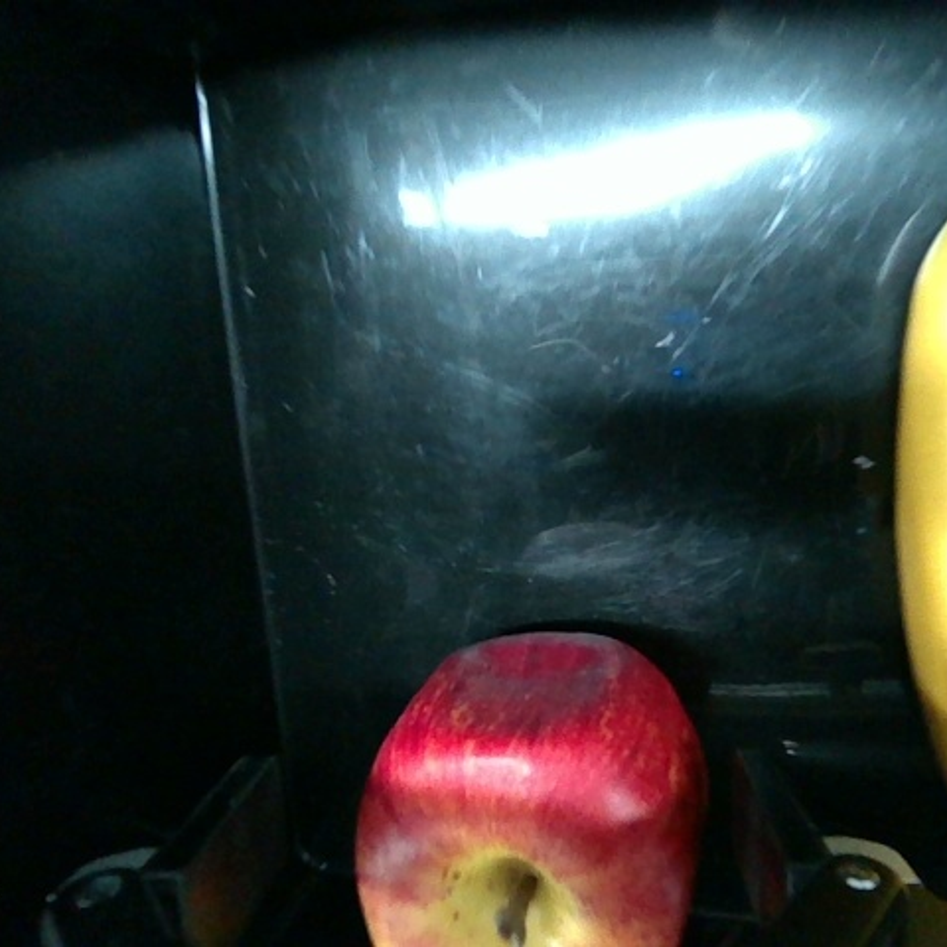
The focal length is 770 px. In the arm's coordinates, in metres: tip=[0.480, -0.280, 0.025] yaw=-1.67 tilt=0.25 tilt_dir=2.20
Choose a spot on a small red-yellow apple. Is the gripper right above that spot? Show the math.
Small red-yellow apple: at (533, 805)
Spot straight below the gripper: (512, 771)
Offset right in the image ≈ 0.012 m
Offset up in the image ≈ 0.017 m (measured in the arm's xy plane; from this camera angle, the point appears below the landing spot)
Image right, in the arm's axes = (cos(yaw), sin(yaw)) = (cos(-1.67), sin(-1.67)) = (-0.099, -0.995)
Image up, in the arm's axes = (-sin(yaw), cos(yaw)) = (0.995, -0.099)
Move = offset right × image right + offset up × image up = 0.012 × (-0.099, -0.995) + 0.017 × (0.995, -0.099) = (0.016, -0.014) m
Target = tip + move = (0.480, -0.280) + (0.016, -0.014) = (0.496, -0.294) m
Length of the move = √(0.016² + (-0.014)²) = 0.021 m
Lined up (within 0.02 m)? 0.021 ≥ 0.02, so no
